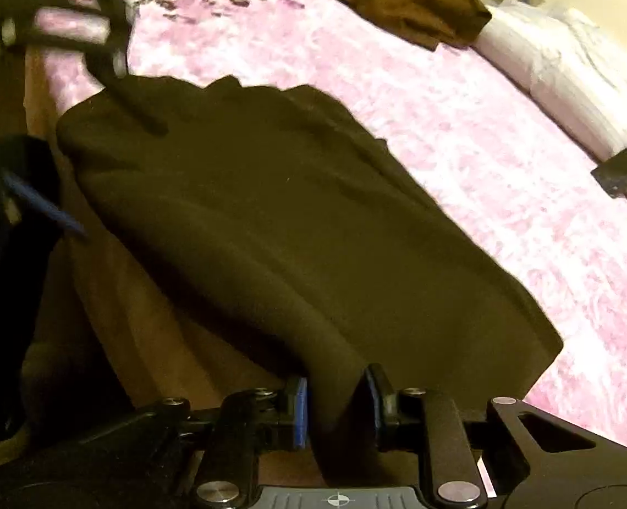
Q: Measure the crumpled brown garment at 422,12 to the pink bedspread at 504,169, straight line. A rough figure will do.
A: 52 cm
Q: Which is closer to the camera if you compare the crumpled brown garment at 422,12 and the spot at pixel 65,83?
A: the spot at pixel 65,83
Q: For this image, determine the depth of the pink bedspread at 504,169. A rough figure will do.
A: 52 cm
